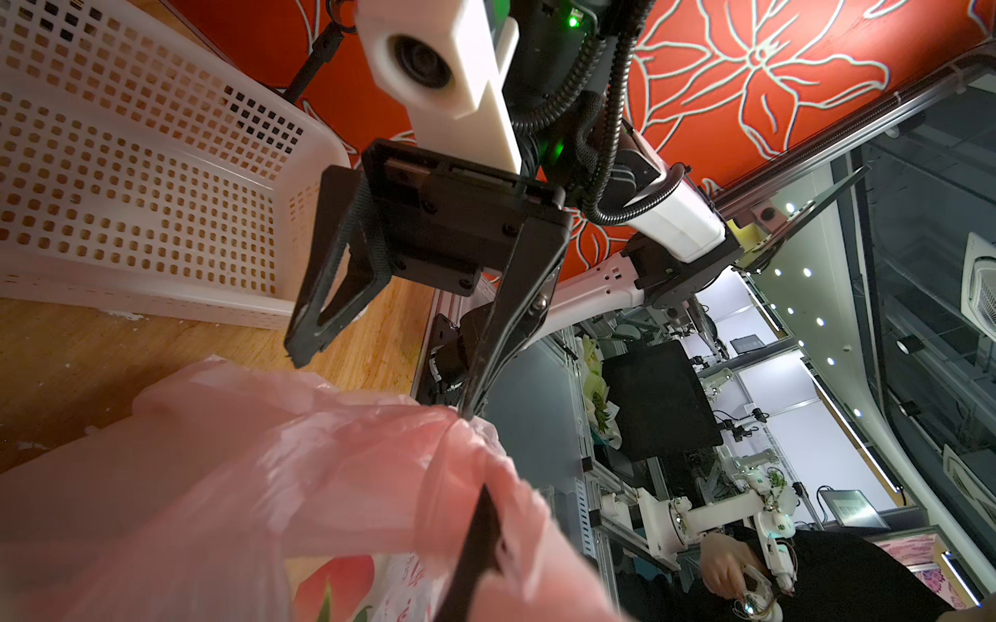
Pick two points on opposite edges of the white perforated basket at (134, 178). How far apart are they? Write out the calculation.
Real span ≈ 25.0 cm
Edge pixels: (147, 311), (179, 36)
Span in pixels = √((179 − 147)² + (311 − 36)²) = 277 px
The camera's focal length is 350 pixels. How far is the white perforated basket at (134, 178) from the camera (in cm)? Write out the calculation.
Distance from the camera = focal length × real span / span in pixels = 350 × 25.0 / 277 = 31.6 cm
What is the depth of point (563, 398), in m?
0.916
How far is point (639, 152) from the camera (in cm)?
27.0
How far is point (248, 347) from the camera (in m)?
0.361
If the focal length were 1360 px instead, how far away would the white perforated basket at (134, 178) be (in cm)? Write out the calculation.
Distance from the camera = focal length × real span / span in pixels = 1360 × 25.0 / 277 = 122.7 cm
